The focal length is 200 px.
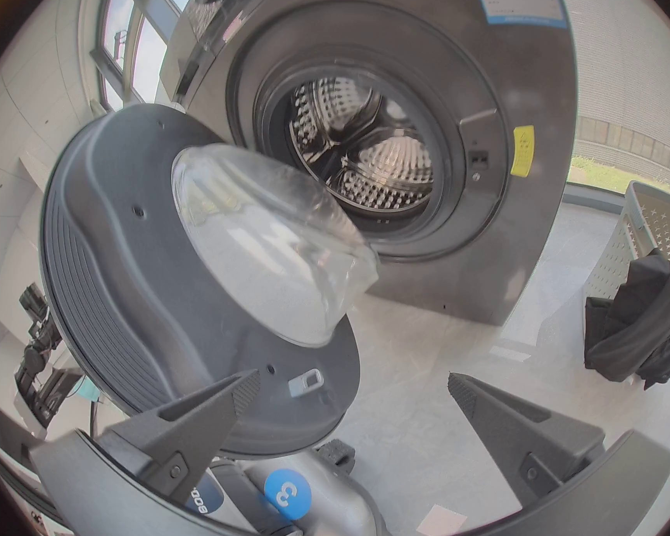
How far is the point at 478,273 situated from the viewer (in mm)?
311

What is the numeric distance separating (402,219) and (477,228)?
15.0 centimetres

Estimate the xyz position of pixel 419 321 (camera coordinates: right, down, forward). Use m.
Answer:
(0.253, 0.161, 0.562)

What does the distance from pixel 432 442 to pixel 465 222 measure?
505mm

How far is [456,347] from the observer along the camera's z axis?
465 millimetres

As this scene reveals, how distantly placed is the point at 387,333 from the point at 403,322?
6.1 cm

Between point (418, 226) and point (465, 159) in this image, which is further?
point (418, 226)

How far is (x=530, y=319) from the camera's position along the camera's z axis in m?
0.393

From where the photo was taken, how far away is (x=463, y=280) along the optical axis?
351 millimetres

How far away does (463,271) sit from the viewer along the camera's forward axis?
0.332m

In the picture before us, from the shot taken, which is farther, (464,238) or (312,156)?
(312,156)

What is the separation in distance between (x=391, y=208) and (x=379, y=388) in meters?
0.477

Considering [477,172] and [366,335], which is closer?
[477,172]

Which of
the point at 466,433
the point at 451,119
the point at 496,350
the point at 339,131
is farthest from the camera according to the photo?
the point at 339,131

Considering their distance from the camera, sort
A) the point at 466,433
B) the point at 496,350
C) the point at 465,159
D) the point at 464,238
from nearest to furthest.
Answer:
the point at 465,159, the point at 464,238, the point at 466,433, the point at 496,350

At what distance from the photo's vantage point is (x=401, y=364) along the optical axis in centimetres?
51.3

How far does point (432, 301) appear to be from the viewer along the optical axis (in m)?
0.490

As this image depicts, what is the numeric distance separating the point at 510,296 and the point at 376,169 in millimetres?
478

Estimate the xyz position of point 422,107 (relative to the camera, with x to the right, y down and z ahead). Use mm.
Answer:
(87, -166, 164)

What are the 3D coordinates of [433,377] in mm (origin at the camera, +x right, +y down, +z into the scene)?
(257, 288, 452)

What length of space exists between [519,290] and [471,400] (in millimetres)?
349

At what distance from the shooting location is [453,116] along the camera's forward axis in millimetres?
154

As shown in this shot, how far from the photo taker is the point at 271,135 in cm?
30.3
